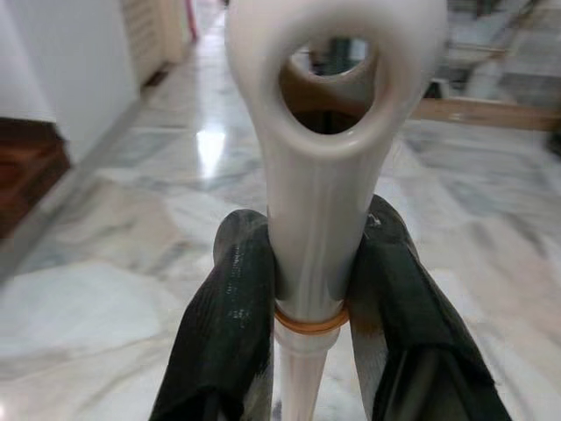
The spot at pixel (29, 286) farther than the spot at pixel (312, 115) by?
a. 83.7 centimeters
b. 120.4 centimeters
a
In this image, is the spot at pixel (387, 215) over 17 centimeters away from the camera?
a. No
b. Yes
a
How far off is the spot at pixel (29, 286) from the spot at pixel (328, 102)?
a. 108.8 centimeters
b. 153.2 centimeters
a
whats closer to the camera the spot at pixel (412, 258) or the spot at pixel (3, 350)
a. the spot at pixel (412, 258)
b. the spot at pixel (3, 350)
a
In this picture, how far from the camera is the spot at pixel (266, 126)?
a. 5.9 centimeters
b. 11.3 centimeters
a
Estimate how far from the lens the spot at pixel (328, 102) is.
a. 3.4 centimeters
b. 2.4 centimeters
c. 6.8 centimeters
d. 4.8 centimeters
c
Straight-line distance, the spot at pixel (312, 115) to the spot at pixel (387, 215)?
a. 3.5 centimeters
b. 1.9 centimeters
a
